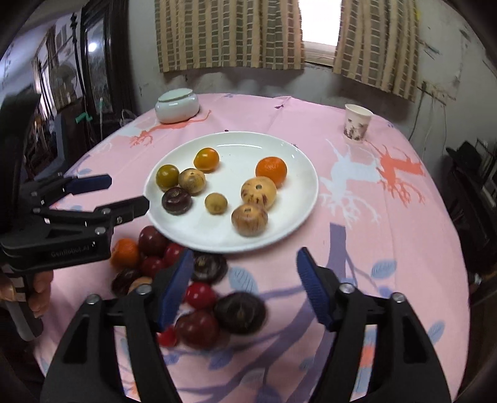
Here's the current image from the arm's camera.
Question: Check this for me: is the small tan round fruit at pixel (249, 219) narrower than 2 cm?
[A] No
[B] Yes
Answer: [A] No

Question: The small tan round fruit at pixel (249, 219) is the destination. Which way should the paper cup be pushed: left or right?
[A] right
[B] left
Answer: [B] left

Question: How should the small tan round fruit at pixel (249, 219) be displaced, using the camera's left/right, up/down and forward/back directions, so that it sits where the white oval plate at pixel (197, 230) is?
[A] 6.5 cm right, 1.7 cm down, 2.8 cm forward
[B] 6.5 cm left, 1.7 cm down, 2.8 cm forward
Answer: [B] 6.5 cm left, 1.7 cm down, 2.8 cm forward

